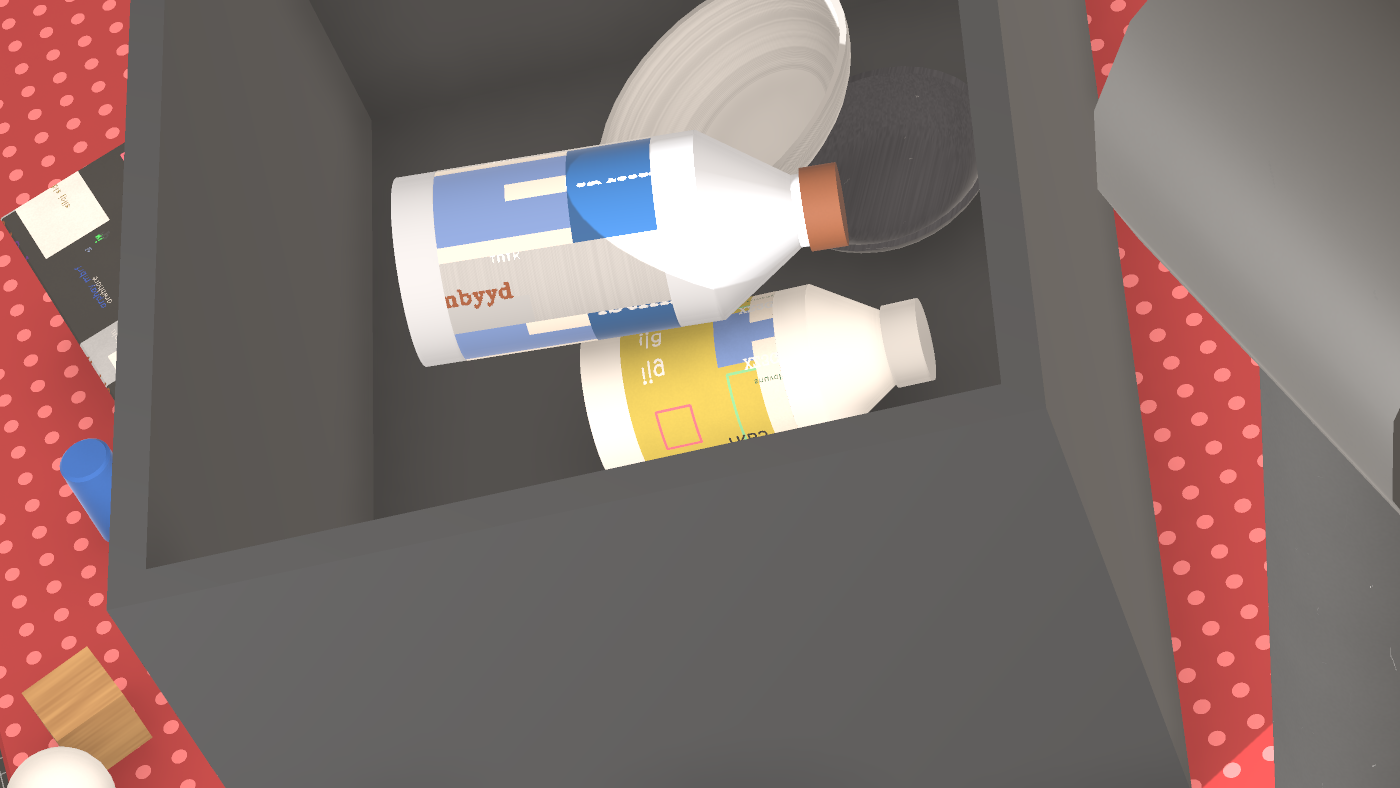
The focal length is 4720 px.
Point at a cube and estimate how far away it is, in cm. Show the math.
Location: (87, 710)
Endpoints: (54, 669), (119, 760)
Apparent size = sqrt((119 - 54)**2 + (760 - 669)**2) = 112 px
True size ~ 4.1 cm
Distance = focal length * true size / apparent size = 4720 * 4.1 / 112 = 172.8 cm
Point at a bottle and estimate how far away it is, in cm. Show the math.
Location: (750, 373)
Endpoints: (585, 403), (928, 328)
Apparent size = sqrt((928 - 585)**2 + (403 - 328)**2) = 351 px
True size ~ 12.5 cm
Distance = focal length * true size / apparent size = 4720 * 12.5 / 351 = 168.1 cm
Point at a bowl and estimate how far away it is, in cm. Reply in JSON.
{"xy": [743, 79], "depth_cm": 179.9}
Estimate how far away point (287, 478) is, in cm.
164.6
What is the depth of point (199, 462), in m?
1.55
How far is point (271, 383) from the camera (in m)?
1.65
